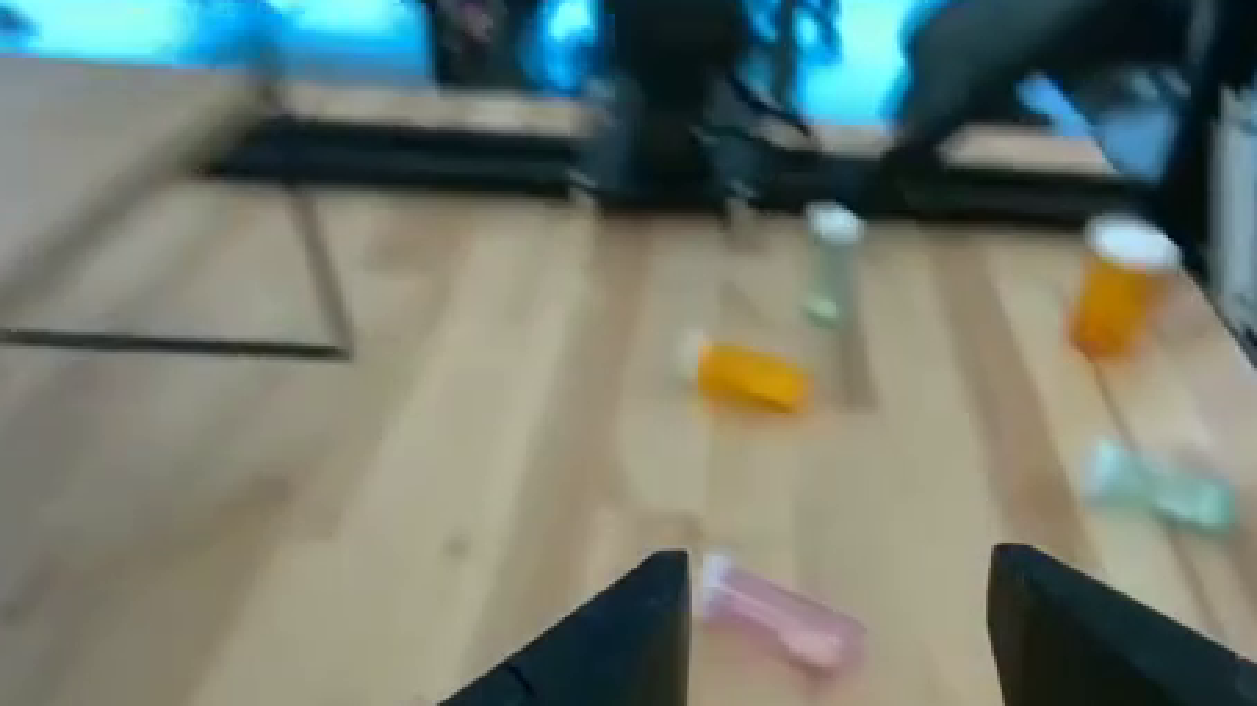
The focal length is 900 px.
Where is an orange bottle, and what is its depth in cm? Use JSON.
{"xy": [1131, 267], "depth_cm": 49.3}
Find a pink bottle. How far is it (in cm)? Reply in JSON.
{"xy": [798, 627], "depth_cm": 35.8}
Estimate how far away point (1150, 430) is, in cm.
47.5
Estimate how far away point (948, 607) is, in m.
0.372
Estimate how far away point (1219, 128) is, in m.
0.587
